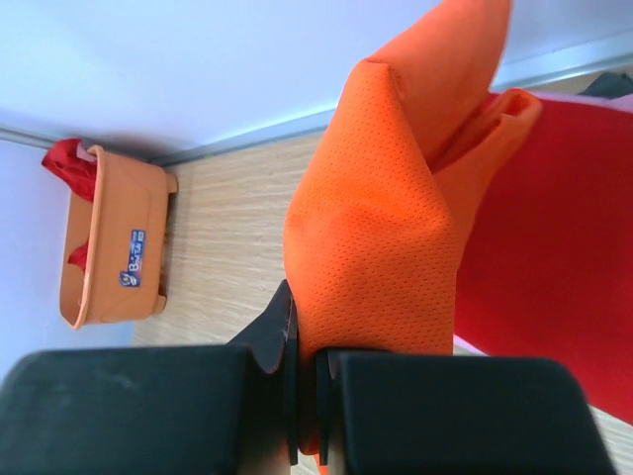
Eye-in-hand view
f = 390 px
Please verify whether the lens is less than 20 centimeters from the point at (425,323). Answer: Yes
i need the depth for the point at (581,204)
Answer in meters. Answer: Approximately 0.267 meters
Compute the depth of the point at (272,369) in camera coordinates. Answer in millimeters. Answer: Approximately 62 millimeters
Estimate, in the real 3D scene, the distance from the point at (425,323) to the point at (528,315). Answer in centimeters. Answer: Approximately 23.7 centimeters
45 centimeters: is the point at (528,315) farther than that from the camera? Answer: No
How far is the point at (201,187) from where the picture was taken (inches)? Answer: Approximately 31.5 inches
